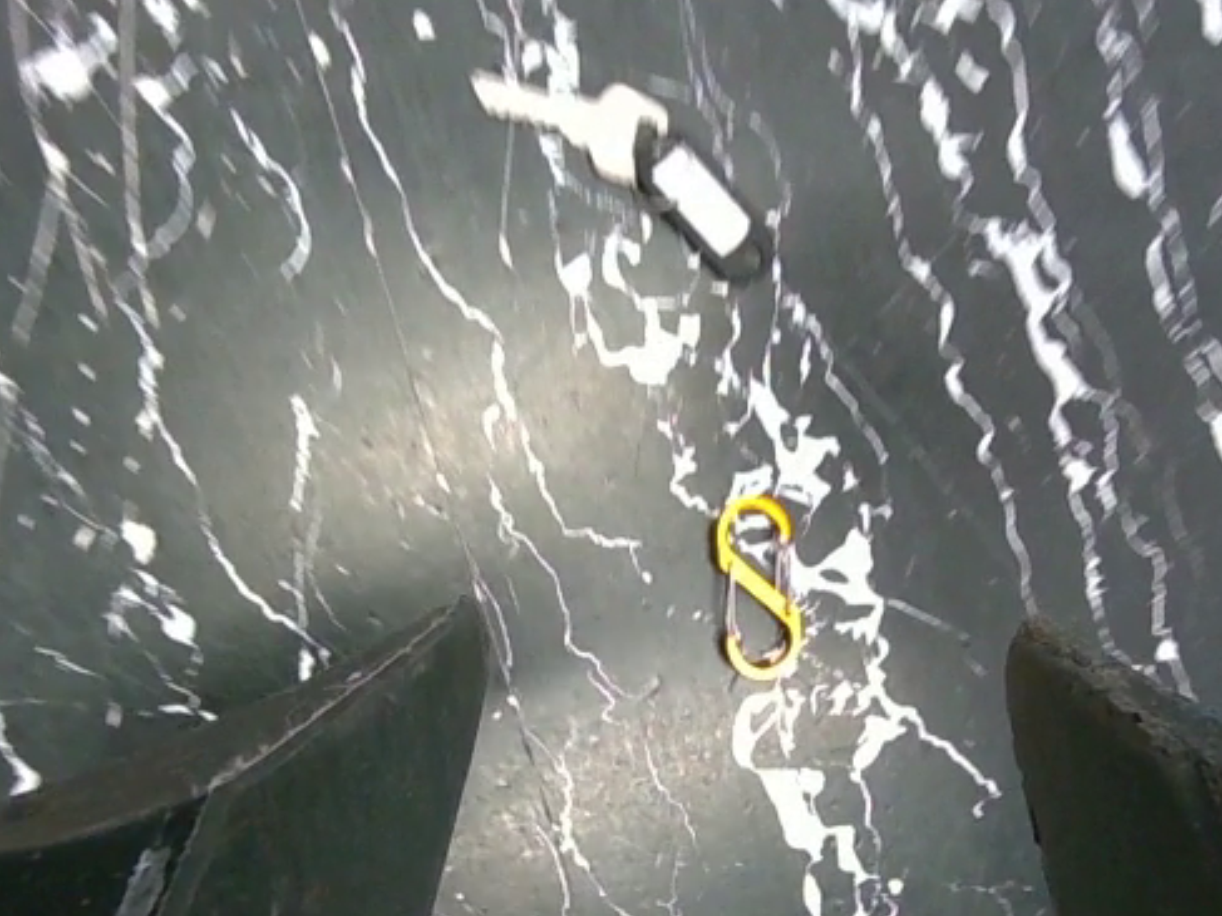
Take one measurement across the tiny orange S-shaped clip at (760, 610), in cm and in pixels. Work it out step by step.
Actual span ≈ 5.1 cm
Edge pixels: (751, 497), (766, 680)
Apparent span = √((766 − 751)² + (680 − 497)²) = 184 px
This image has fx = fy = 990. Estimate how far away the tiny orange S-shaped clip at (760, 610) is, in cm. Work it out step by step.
Depth = focal length × actual span / apparent span = 990 × 5.1 / 184 = 27.4 cm
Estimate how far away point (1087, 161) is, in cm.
32.6
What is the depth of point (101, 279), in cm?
22.6
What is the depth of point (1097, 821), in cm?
10.8
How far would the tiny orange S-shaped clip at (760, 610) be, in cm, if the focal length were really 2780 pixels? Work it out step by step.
Depth = focal length × actual span / apparent span = 2780 × 5.1 / 184 = 77.1 cm
